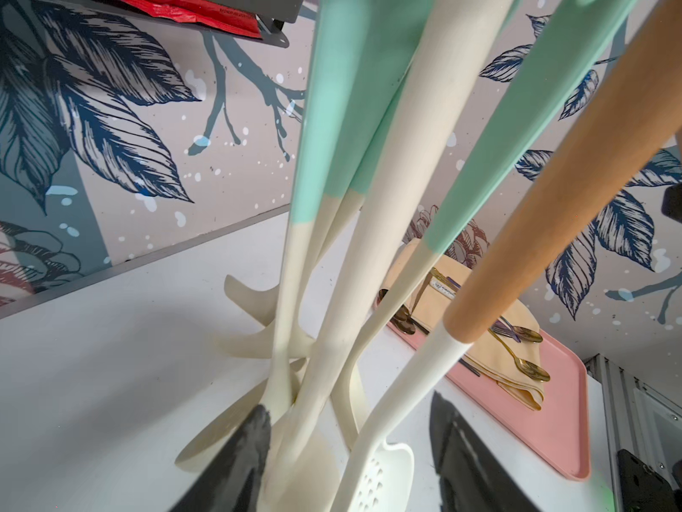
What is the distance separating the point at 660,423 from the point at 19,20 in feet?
3.457

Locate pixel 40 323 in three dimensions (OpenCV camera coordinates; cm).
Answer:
(-35.2, 7.4, 35.1)

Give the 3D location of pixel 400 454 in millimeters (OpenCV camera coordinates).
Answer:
(44, 135, 212)

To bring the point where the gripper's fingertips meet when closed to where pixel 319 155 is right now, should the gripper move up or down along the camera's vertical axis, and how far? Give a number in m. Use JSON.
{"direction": "up", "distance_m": 0.082}

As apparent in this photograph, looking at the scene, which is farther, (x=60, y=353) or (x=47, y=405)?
(x=60, y=353)

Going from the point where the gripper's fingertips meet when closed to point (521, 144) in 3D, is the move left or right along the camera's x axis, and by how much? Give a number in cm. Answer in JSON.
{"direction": "right", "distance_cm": 6.0}

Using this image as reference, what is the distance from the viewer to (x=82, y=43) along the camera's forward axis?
32.0cm

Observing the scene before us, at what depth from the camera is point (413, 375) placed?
0.417 feet

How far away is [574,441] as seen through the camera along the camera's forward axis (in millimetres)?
436

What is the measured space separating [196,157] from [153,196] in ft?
0.300

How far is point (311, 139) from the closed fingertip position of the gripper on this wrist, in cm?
8.7

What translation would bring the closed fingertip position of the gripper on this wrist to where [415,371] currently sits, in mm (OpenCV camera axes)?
(29, -2, 29)

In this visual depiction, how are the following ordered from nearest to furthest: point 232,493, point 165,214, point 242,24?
point 232,493
point 242,24
point 165,214

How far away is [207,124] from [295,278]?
0.451 metres

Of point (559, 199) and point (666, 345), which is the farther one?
point (666, 345)

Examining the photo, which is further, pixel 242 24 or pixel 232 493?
pixel 242 24

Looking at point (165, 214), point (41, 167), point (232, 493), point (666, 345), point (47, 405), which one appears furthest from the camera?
point (666, 345)

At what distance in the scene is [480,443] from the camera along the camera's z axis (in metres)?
0.074

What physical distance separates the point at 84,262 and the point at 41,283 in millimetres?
50

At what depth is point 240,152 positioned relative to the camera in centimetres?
55.6

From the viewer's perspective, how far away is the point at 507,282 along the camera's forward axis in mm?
89

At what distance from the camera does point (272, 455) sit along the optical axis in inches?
9.67

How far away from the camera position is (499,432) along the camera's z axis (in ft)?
1.363

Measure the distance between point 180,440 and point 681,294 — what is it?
2.697ft

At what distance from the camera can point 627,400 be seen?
0.539 meters

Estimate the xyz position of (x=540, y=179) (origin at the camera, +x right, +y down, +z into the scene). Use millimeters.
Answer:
(55, -20, 77)

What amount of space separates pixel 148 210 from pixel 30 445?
30.3cm
